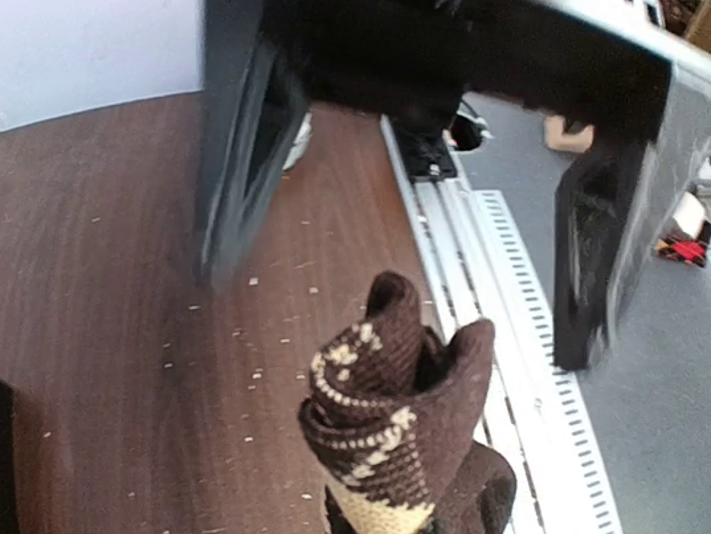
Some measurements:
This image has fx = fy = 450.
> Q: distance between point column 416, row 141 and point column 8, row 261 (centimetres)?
56.5
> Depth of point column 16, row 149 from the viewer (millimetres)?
565
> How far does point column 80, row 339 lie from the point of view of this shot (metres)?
0.409
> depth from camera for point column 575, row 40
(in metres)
0.088
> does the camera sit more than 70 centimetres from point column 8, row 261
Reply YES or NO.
NO
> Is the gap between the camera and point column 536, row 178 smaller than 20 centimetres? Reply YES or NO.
NO
